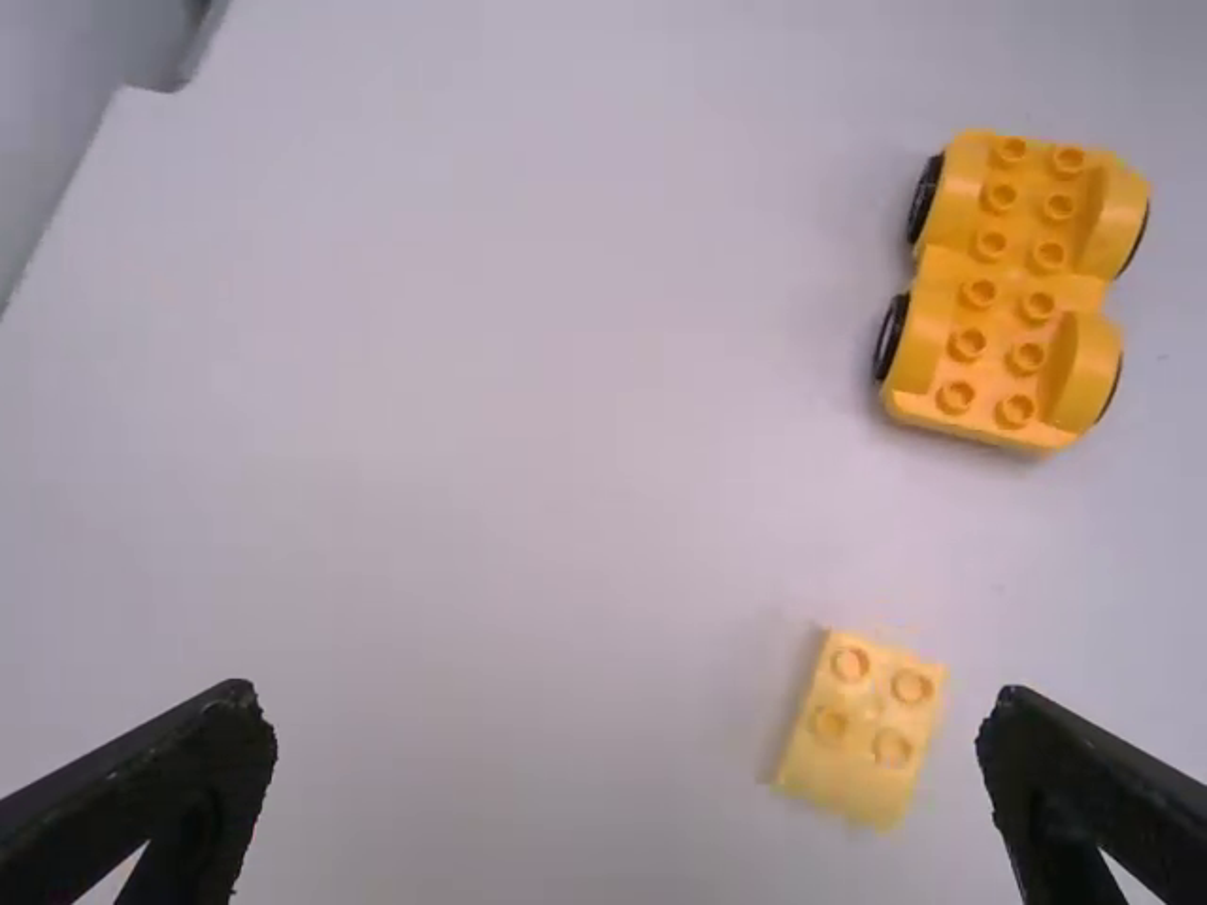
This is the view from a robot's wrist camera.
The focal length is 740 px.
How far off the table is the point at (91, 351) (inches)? Its height is 0.0 inches.
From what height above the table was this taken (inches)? The camera is at 8.9 inches.
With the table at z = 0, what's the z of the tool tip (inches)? The tips are 5.0 inches up.
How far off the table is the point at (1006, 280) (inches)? It's 0.8 inches up.
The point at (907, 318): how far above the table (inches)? It's 1.1 inches up.
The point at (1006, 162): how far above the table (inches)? It's 0.9 inches up.
